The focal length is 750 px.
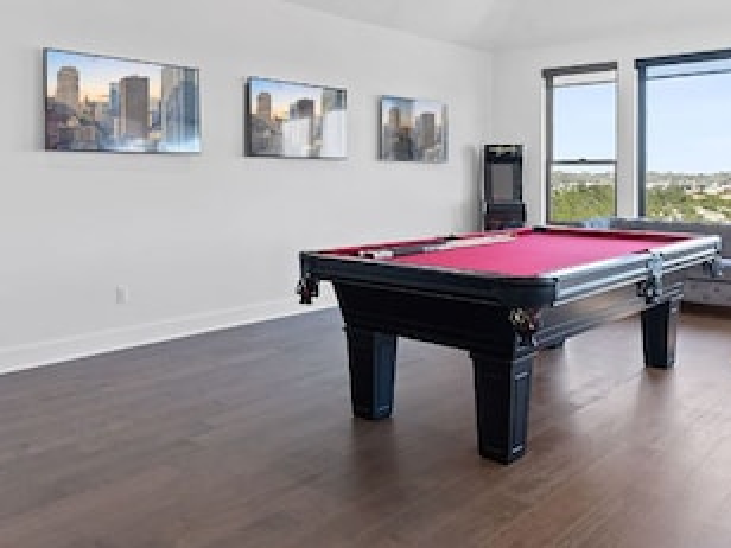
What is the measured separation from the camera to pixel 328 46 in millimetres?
6878

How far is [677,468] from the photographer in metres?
3.31

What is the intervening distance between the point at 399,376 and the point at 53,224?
2565 mm

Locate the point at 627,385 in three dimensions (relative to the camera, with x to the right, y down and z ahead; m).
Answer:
(1.57, 0.65, 4.55)

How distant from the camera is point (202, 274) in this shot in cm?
607

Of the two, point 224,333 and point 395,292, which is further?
point 224,333

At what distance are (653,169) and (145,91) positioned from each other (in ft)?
17.3

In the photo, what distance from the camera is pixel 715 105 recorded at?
24.1 feet

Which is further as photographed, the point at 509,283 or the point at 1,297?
the point at 1,297

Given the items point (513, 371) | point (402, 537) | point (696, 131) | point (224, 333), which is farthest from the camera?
point (696, 131)

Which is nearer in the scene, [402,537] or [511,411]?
[402,537]

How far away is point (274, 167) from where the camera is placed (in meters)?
6.51

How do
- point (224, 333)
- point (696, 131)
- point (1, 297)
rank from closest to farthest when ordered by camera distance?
1. point (1, 297)
2. point (224, 333)
3. point (696, 131)

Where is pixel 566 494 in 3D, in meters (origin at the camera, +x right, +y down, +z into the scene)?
(0.80, 0.86, 3.07)

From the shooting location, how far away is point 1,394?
14.6 ft

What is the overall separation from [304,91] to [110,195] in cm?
210

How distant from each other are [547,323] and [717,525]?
1.02m

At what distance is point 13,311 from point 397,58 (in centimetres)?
449

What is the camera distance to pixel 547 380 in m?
4.67

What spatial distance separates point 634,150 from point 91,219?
5520 mm

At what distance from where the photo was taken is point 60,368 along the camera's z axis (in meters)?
5.01

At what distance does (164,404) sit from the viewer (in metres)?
4.26

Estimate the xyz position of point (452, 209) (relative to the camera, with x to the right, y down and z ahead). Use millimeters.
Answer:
(1004, -766, 8578)
